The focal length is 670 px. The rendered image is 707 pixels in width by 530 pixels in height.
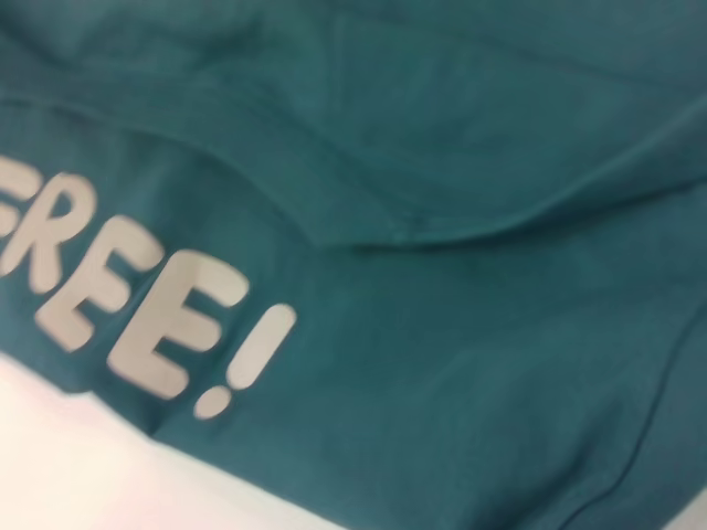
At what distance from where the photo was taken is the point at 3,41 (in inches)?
13.00
